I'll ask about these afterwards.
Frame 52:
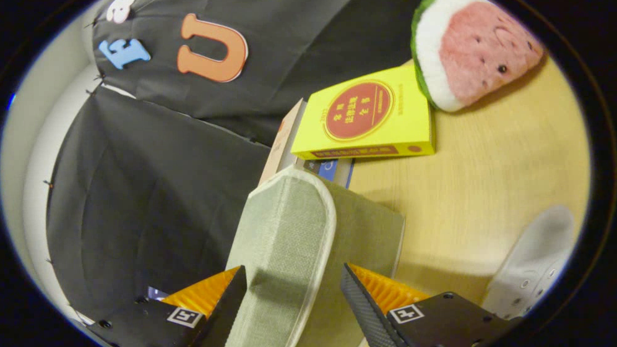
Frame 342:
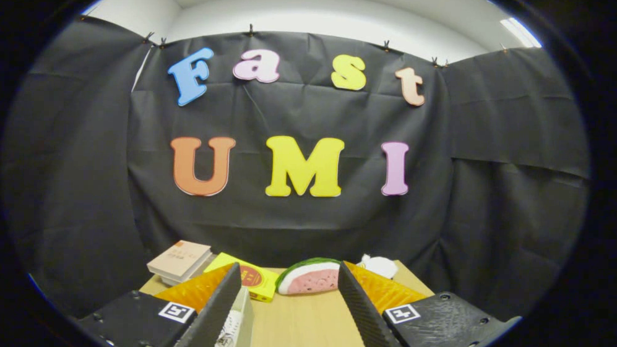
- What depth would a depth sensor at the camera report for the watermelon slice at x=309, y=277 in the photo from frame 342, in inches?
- roughly 23.8 inches
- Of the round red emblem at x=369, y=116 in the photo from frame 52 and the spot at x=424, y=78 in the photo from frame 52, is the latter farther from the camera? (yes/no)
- no
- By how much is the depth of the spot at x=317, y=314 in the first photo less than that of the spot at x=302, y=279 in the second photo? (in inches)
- 18.4 inches
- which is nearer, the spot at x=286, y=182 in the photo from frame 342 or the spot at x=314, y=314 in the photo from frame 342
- the spot at x=314, y=314 in the photo from frame 342
